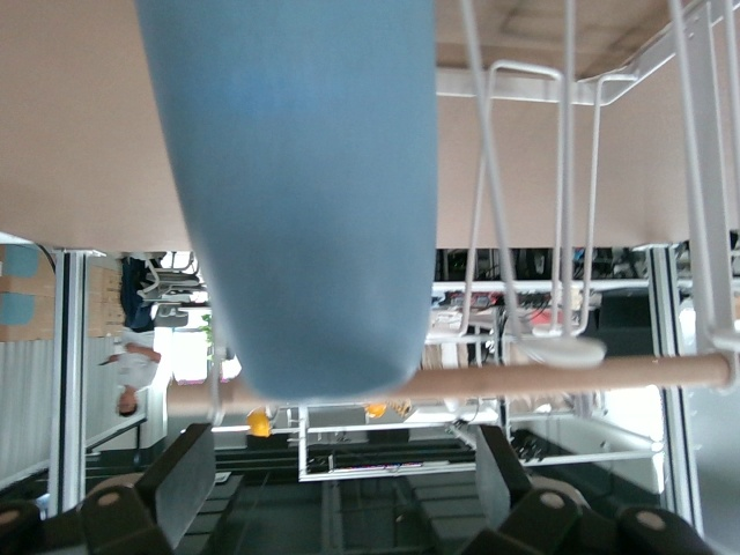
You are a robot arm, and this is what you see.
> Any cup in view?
Yes
